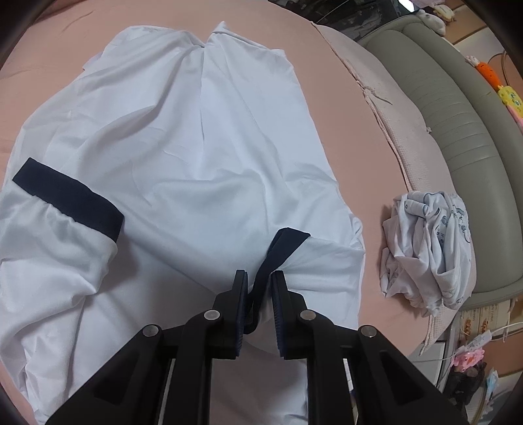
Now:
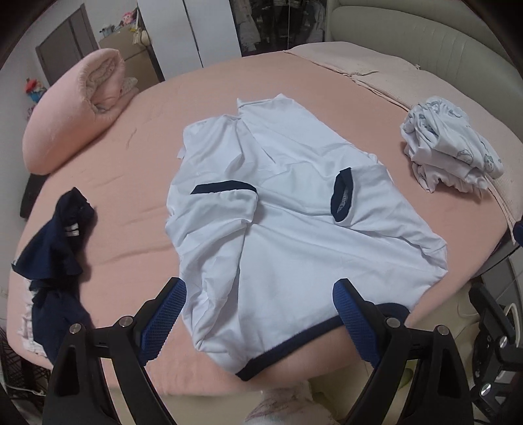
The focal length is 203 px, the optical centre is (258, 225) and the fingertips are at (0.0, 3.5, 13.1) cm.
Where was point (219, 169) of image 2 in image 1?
[105, 118]
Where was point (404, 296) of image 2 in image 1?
out of view
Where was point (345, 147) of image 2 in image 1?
[328, 186]
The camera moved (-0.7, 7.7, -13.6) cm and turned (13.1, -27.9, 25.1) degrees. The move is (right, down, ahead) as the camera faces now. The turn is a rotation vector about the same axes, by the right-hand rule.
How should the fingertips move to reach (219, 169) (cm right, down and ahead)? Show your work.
Match in image 1: (105, 118)
Lens distortion: large, but it has little effect on this depth
Corrected for the turn = (105, 118) rotated by (-13.1, 27.9, -25.1) degrees = (214, 223)
Shift in y = 223 - 169 = 54 px
Pixels from centre = 223 - 225 = -2 px
Depth = (focal length * move down - pixels from centre * move ahead) / shift = (203 * 7.7 - (-2) * (-13.6)) / 54 = (1563.1 - 27.2) / 54 = 1535.9 / 54 = 28.4 cm
Right of the camera: about -5.6 cm
Down from the camera: about -8.2 cm
Offset = (right, down, depth) - fingertips = (-5.6, -8.2, 28.4) - (0.0, 3.5, 13.1) = (-5.6, -11.7, 15.3) cm
If I closed now, would that point be between the fingertips? no
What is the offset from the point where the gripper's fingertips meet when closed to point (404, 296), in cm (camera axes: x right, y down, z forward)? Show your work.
Match in image 1: out of view, so can't triangulate
Depth by eye: about 15.2 cm
Right of the camera: about 14.5 cm
Down from the camera: about 7.0 cm
Offset = (right, down, depth) - fingertips = (14.5, 7.0, 15.2) - (0.0, 3.5, 13.1) = (14.5, 3.5, 2.1) cm
If I closed now, would that point be between the fingertips? no
